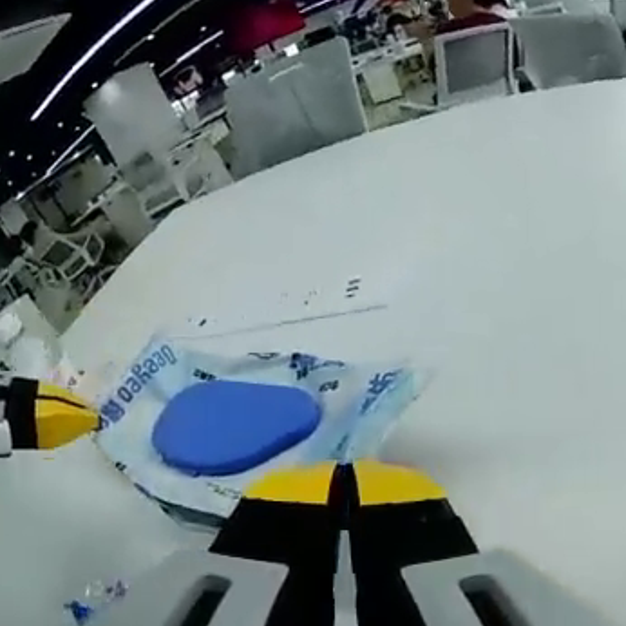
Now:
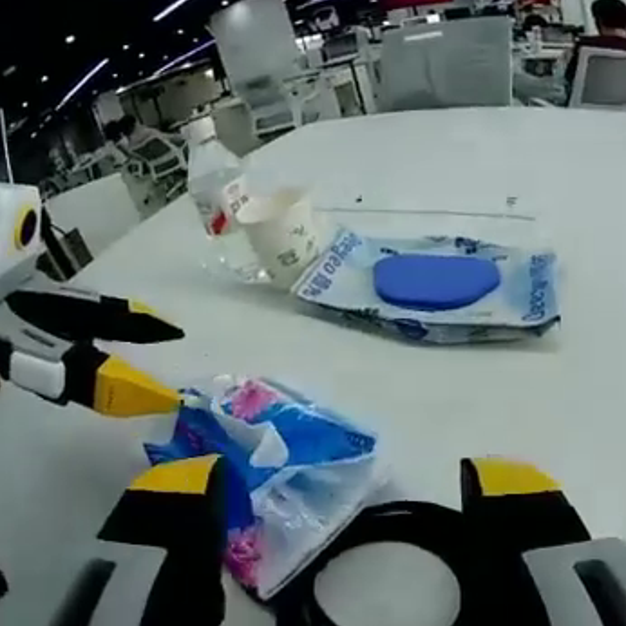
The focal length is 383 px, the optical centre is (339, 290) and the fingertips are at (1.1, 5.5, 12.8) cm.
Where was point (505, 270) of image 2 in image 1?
[331, 406]
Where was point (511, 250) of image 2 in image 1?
[346, 371]
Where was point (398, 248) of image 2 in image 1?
[216, 371]
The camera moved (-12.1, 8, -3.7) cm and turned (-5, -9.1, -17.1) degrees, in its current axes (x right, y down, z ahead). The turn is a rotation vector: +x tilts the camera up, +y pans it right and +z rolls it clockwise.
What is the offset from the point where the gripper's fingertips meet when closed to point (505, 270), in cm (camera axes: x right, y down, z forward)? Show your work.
Same point in image 1: (331, 406)
Lens distortion: too large to triangulate
Depth: about 30.2 cm
Right of the camera: about 14.1 cm
Down from the camera: about -1.7 cm
From the fingertips = (right, down, depth) - fingertips = (14.1, -1.7, 30.2) - (1.1, 5.5, 12.8) = (13.0, -7.2, 17.4) cm
Between the fingers? no
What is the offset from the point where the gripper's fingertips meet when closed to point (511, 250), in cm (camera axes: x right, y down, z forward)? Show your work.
Same point in image 1: (346, 371)
Lens distortion: too large to triangulate
Depth: about 31.7 cm
Right of the camera: about 15.4 cm
Down from the camera: about -3.6 cm
From the fingertips = (right, down, depth) - fingertips = (15.4, -3.6, 31.7) - (1.1, 5.5, 12.8) = (14.3, -9.1, 18.9) cm
Between the fingers? no
